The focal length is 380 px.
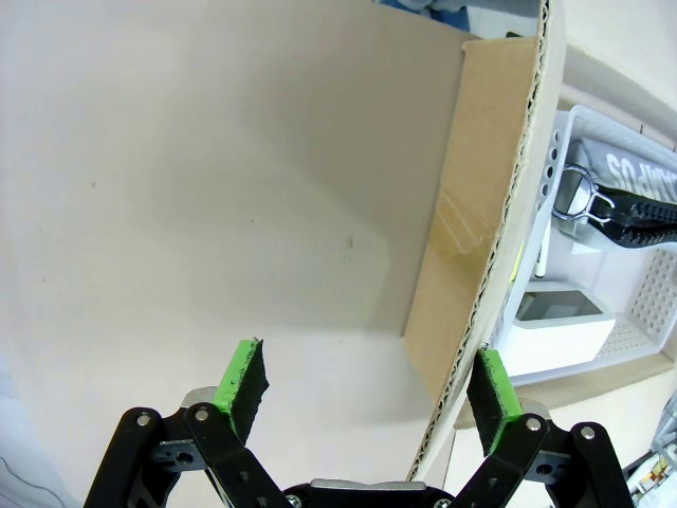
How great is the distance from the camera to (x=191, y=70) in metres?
0.211

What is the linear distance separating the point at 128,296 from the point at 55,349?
106 millimetres

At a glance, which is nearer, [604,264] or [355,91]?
[355,91]

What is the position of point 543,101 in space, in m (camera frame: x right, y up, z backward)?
(0.072, 0.056, -0.114)

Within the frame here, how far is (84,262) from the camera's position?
0.816 ft

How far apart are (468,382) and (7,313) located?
1.194 feet

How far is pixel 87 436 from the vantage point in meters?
0.324

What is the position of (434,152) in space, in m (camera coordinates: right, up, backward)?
(0.069, 0.077, -0.266)

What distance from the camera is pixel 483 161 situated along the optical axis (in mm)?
212

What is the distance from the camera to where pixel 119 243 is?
249 mm

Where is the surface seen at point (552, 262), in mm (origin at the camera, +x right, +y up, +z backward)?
(205, -3, -328)

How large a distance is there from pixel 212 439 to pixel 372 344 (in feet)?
0.824

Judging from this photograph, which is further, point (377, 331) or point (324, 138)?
point (377, 331)

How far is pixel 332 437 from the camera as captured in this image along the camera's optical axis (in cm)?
37.9

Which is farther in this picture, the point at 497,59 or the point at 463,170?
the point at 463,170

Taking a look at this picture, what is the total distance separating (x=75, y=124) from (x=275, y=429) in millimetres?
324

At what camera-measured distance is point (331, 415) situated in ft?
1.190

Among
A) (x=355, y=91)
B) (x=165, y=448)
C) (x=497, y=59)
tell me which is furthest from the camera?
(x=355, y=91)

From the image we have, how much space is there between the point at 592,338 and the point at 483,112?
0.745 ft

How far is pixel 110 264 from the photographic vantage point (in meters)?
0.254

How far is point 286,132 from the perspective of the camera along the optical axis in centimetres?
24.1

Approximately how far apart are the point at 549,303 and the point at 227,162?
28.8cm

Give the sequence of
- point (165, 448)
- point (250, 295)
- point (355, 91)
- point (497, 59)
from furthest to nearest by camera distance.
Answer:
point (250, 295) > point (355, 91) > point (497, 59) > point (165, 448)
